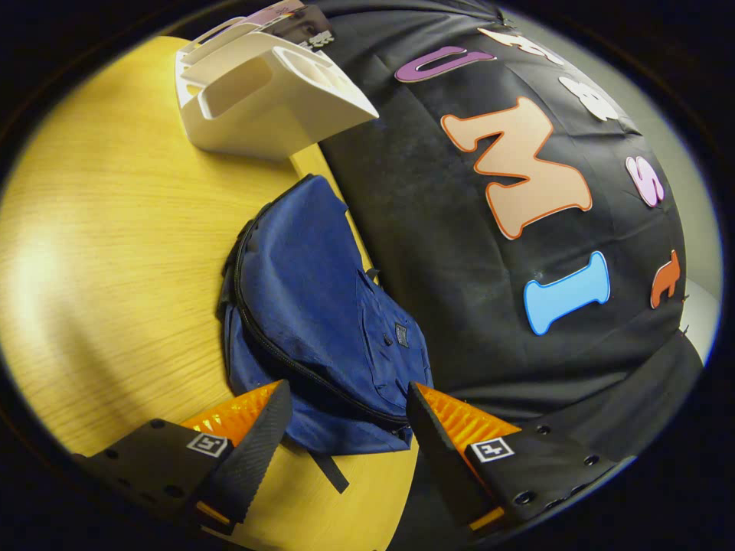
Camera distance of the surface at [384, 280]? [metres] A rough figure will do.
0.67 m
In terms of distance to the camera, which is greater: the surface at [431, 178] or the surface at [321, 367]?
the surface at [431, 178]
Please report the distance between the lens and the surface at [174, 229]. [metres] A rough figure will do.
0.14 m
